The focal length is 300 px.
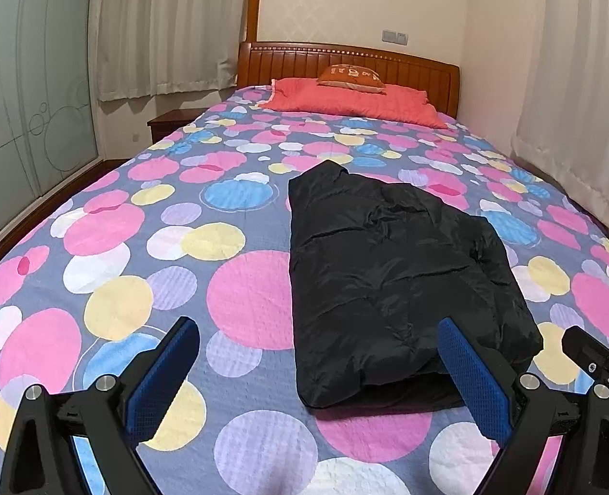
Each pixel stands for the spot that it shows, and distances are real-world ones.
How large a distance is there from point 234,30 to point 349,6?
764 mm

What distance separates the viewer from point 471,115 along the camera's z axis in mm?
1456

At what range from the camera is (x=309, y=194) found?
41.1 centimetres

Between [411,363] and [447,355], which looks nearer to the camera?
[447,355]

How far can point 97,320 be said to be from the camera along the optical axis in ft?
0.959

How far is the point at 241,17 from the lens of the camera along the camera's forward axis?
4.736 ft

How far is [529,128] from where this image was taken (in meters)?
0.843

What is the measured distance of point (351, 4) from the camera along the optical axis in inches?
55.70

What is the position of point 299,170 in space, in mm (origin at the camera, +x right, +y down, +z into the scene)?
(-14, -186, 701)

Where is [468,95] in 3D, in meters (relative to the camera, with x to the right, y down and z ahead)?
(1.023, -0.952, 1.465)

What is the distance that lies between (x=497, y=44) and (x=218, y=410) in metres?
1.813

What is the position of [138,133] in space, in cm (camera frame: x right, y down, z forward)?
(-134.8, -89.4, 197.2)

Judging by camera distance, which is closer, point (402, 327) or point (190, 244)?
point (402, 327)

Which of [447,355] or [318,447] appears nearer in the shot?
[447,355]

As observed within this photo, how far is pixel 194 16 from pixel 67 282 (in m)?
1.950

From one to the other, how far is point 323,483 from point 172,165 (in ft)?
2.452

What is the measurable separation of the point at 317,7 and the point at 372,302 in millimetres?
2003

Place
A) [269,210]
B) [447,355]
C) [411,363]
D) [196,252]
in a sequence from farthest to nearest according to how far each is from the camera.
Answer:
1. [269,210]
2. [196,252]
3. [411,363]
4. [447,355]

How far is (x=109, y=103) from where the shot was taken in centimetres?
180.3

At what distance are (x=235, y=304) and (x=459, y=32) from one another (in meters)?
2.175

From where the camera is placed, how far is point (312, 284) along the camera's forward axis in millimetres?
295

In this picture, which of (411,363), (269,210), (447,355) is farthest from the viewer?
(269,210)

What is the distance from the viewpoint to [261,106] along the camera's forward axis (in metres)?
1.405
